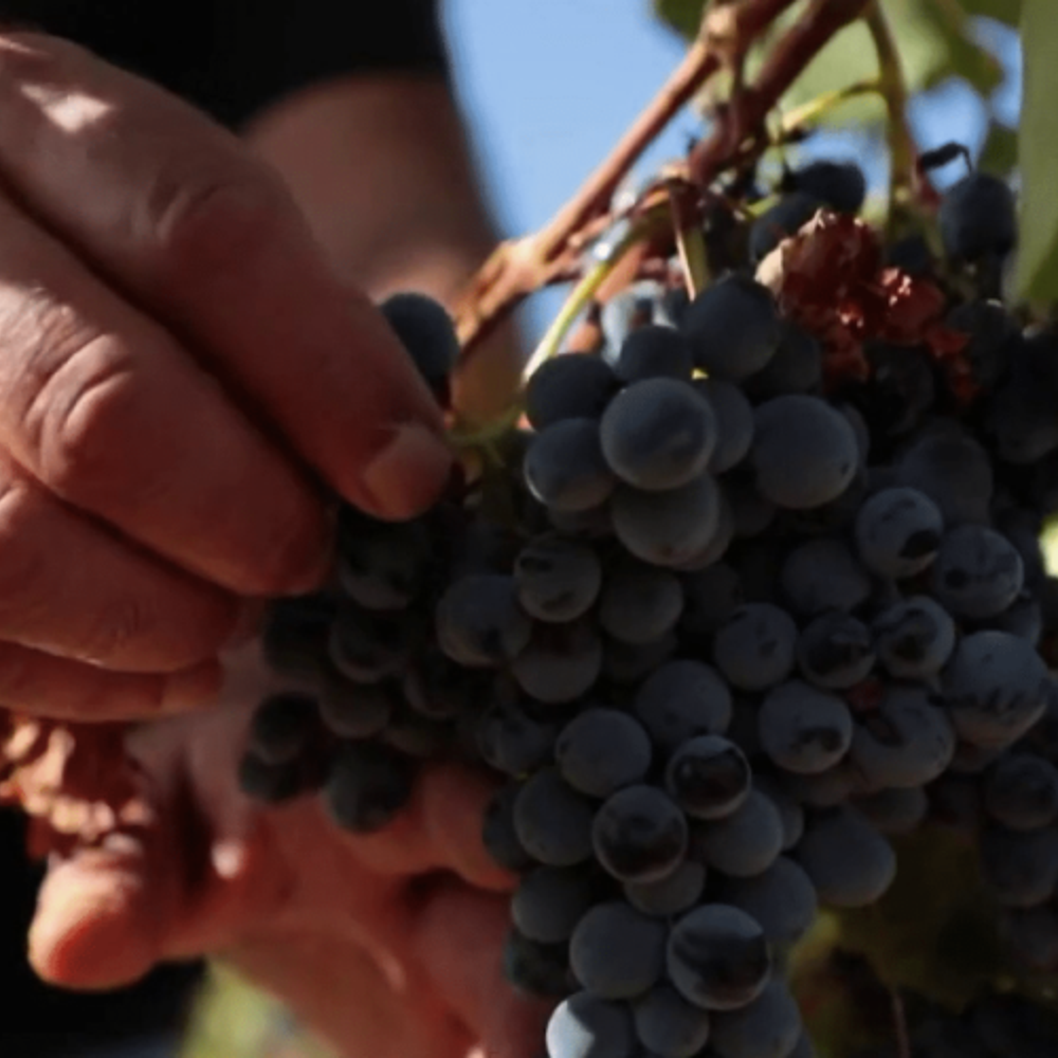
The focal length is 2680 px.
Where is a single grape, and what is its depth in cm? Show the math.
Pixel: (659, 434)
Edges: (604, 451), (712, 415)
Size in pixels = √((712 − 604)² + (451 − 415)²) = 114 px
True size ≈ 1.4 cm
Distance from the camera = focal length × true size ÷ size in pixels = 2680 × 1.4 ÷ 114 = 32.9 cm
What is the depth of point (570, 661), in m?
0.346
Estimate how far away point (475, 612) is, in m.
0.345
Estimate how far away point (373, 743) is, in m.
0.388
